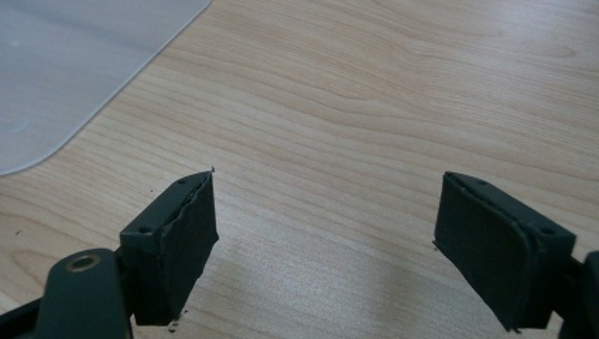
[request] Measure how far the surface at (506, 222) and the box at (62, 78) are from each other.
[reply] Going straight from the surface at (506, 222) to the box at (62, 78) covers 0.214 meters.
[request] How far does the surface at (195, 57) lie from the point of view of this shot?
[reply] From the viewpoint of this photo, the surface at (195, 57) is 0.186 meters away.
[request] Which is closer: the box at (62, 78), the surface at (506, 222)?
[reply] Between the box at (62, 78) and the surface at (506, 222), the one more in the foreground is the surface at (506, 222).
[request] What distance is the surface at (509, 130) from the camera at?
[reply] The estimated depth of the surface at (509, 130) from the camera is 0.168 meters.
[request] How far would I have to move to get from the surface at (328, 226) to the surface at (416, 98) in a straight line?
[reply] The distance separating the surface at (328, 226) and the surface at (416, 98) is roughly 0.096 meters.
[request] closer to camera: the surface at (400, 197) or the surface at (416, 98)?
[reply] Of the surface at (400, 197) and the surface at (416, 98), the one in front from the camera's view is the surface at (400, 197).
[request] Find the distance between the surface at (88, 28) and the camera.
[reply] The camera sees the surface at (88, 28) at a depth of 0.193 meters.
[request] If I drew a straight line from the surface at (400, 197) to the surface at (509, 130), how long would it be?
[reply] The surface at (509, 130) lies at a distance from the surface at (400, 197) of about 0.080 meters.
